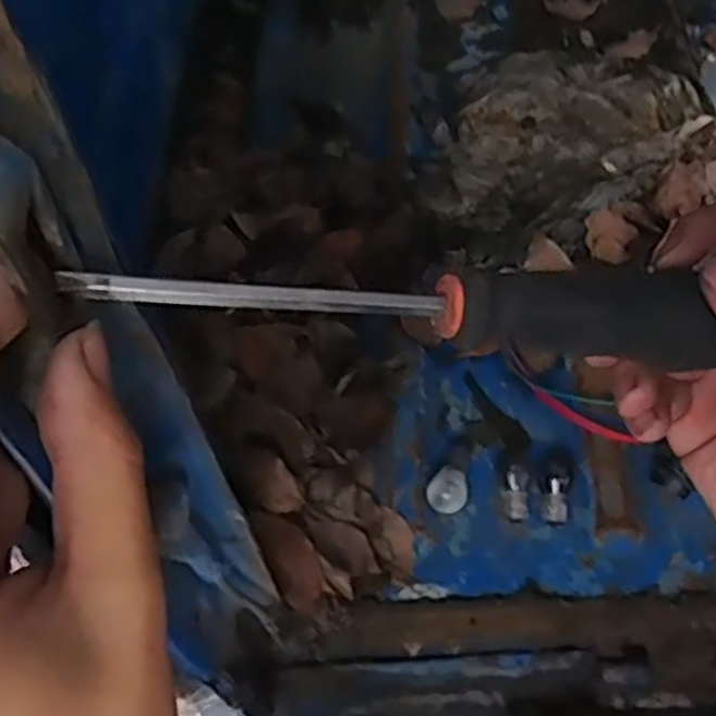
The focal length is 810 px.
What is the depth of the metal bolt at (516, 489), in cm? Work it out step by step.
Endpoints: (515, 464), (515, 522)
Actual size: about 3.6 cm
Size in pixels = 522 - 464 = 58 px
Distance from the camera = focal length * actual size / size in pixels = 810 * 3.6 / 58 = 50.3 cm
